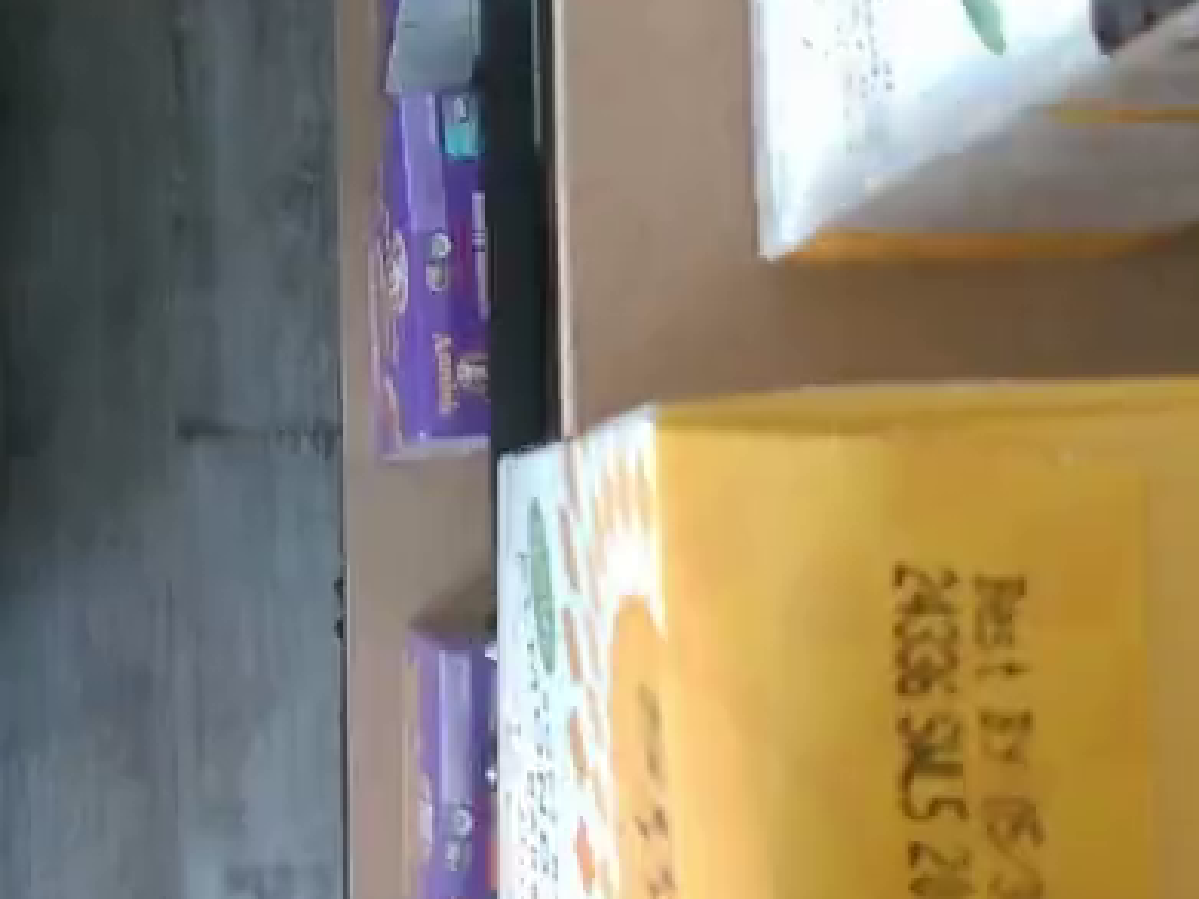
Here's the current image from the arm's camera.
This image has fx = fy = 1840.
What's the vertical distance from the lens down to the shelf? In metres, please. 0.263 metres
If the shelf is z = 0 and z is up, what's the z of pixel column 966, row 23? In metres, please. 0.085 metres
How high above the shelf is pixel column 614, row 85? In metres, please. 0.000 metres
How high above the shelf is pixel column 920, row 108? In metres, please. 0.070 metres
